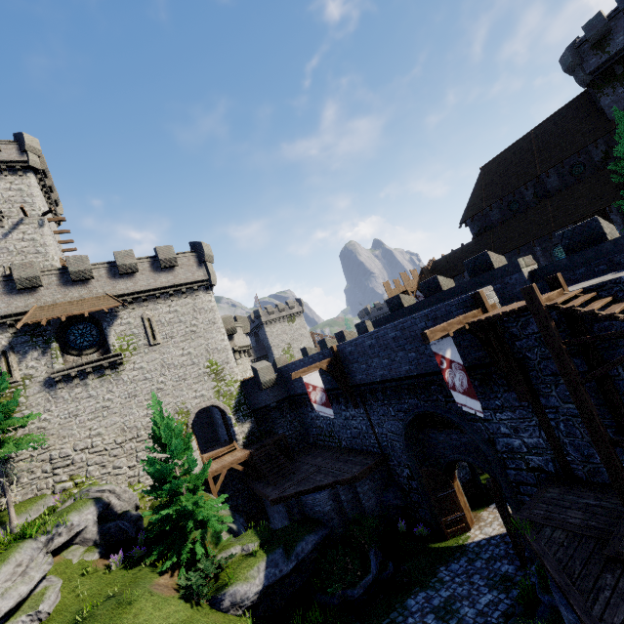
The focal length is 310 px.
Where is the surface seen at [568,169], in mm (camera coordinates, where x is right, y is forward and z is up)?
(24709, 30115, 13701)

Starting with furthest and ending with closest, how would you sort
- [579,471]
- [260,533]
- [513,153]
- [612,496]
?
[513,153]
[260,533]
[579,471]
[612,496]

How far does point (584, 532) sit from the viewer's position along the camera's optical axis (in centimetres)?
832

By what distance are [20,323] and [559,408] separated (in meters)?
28.6

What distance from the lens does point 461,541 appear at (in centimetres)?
1522

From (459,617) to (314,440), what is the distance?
15.6 metres

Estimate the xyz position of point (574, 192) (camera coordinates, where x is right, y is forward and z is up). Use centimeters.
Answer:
(2404, 2865, 1089)

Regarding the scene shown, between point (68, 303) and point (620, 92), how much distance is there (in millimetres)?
46757

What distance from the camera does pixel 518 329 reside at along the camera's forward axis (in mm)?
10827

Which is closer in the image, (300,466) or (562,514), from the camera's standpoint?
(562,514)

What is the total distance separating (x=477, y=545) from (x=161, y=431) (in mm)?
16067

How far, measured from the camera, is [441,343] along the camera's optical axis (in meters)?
10.1

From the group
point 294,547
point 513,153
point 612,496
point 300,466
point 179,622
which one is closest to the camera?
point 612,496

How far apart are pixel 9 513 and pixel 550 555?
23.1 metres

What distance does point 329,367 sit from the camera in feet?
67.2

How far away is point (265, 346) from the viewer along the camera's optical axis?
65.2 metres

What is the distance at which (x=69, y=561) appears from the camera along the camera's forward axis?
14152 mm

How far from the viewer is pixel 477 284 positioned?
14881 mm

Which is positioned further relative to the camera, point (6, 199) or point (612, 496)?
point (6, 199)

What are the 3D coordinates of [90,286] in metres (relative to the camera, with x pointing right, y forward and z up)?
(-16.41, 23.09, 1.86)

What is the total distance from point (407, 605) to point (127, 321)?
23907 millimetres

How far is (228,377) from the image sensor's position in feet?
85.8

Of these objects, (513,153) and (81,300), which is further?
(513,153)
